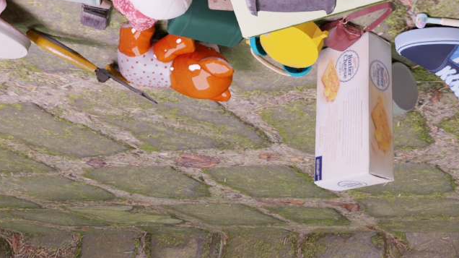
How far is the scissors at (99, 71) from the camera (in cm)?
101.4
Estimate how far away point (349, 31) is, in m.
0.88
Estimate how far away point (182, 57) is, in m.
0.93
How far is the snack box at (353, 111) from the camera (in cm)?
94.4
